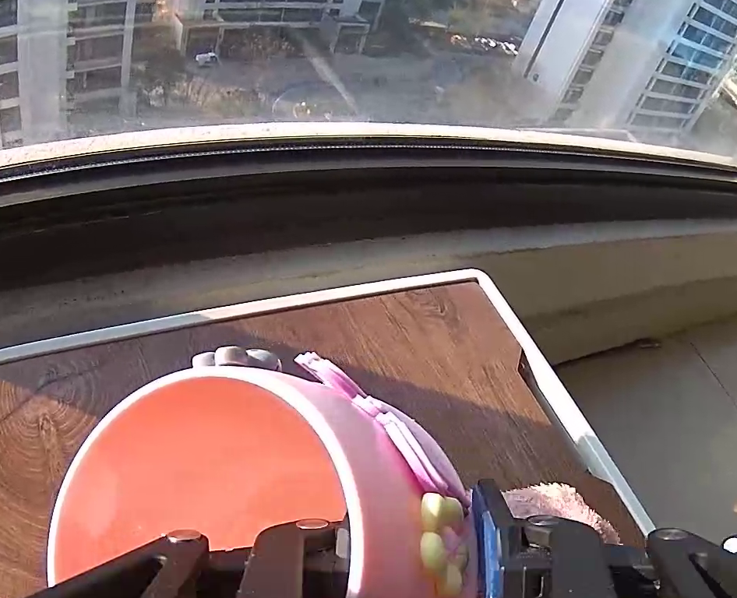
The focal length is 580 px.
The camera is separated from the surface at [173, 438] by 15 centimetres.
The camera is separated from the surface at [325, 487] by 16 centimetres.
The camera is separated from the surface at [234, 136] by 41 centimetres.
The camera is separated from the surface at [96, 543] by 14 centimetres.
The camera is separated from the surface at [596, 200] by 57 centimetres.
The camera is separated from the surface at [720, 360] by 83 centimetres.
